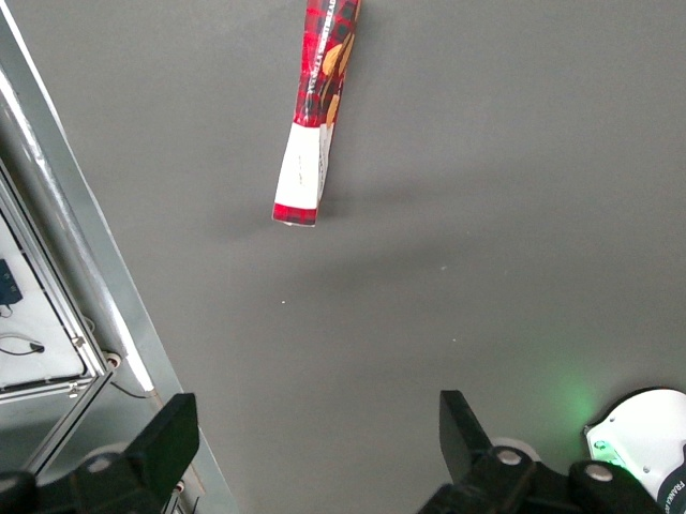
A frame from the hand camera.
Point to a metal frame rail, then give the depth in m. (75, 269), 1.362 metres
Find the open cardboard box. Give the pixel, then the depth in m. Not found
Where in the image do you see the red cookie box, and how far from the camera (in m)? (316, 118), 0.354 metres
